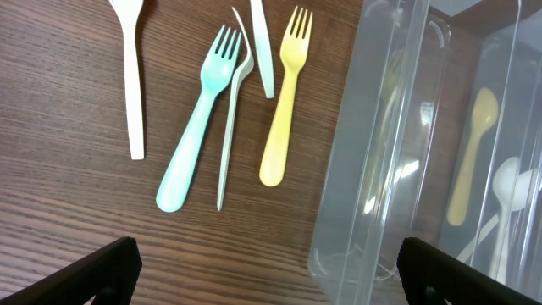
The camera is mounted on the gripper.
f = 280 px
**wrist camera vertical offset from the gripper axis to the white utensil handle located at <132, 85>
Use a full sentence.**
Relative to where the jaws point in the wrist view, the white utensil handle located at <132, 85> is 0.025m up.

**Which way is the white utensil handle located at <132, 85> from the gripper, left or right? Use a full sentence.**
The white utensil handle located at <132, 85> is positioned to the gripper's left.

**Work out how far the gripper fingertips are from the yellow fork located at <294, 49>. Use a full sentence.**
The gap from the gripper tips to the yellow fork located at <294, 49> is around 0.201m.

**For the teal fork located at <218, 63>, what's the left/right correction for the gripper? Use a full sentence.**
Lining my fingers up with the teal fork located at <218, 63> takes a sideways move of 0.044m to the left.

**Could you estimate how far the yellow spoon located at <486, 105> is from the fingertips of the gripper? Use a full sentence.**
Right now, the yellow spoon located at <486, 105> is 0.337m from the gripper tips.

